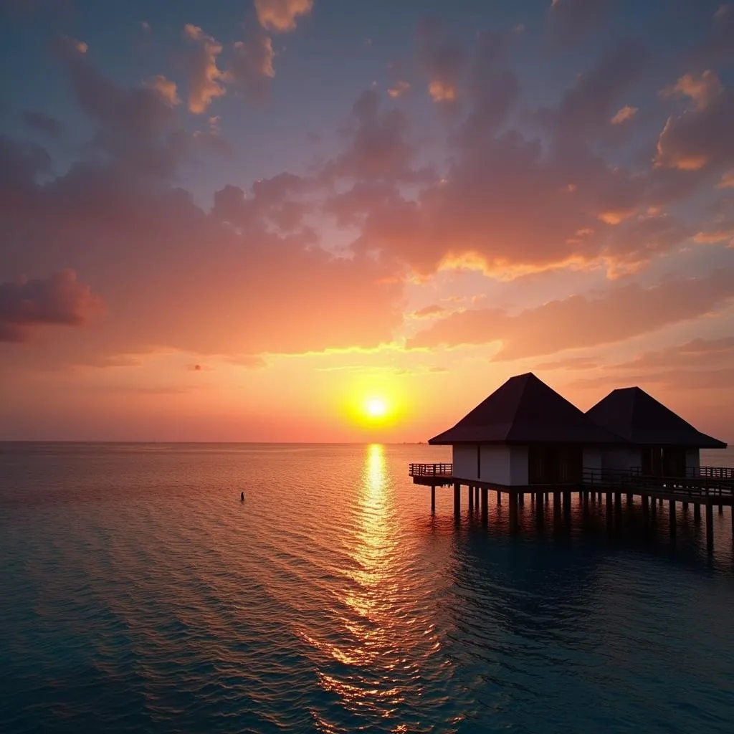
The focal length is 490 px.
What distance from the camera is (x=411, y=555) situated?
1175 inches

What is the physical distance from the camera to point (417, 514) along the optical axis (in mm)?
47688

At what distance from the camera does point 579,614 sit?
756 inches

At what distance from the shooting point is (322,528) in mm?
39125

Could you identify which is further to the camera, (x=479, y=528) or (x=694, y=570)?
(x=479, y=528)

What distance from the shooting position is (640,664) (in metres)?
15.0

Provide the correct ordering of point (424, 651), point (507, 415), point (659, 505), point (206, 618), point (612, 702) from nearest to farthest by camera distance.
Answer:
1. point (612, 702)
2. point (424, 651)
3. point (206, 618)
4. point (507, 415)
5. point (659, 505)

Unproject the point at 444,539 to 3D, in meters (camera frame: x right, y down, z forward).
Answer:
(5.44, 12.17, 34.31)

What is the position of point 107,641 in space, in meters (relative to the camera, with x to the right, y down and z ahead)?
(-9.15, 9.70, 17.16)

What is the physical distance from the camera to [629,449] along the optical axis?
127 ft

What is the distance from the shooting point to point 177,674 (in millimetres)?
14812

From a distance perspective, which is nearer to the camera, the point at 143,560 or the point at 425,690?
the point at 425,690

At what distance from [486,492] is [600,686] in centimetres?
2402

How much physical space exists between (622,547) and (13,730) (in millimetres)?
31013

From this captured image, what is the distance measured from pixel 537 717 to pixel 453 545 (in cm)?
1978

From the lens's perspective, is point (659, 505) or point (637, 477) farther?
point (659, 505)

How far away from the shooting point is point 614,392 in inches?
1775

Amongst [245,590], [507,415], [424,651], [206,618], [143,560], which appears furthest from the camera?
[507,415]

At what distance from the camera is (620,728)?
11.8 meters

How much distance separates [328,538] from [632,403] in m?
27.6

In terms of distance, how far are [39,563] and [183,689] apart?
1936cm

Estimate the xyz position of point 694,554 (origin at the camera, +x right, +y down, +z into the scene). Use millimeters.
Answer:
(19357, 11088, 28750)

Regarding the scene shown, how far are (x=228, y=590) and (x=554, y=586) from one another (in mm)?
15340
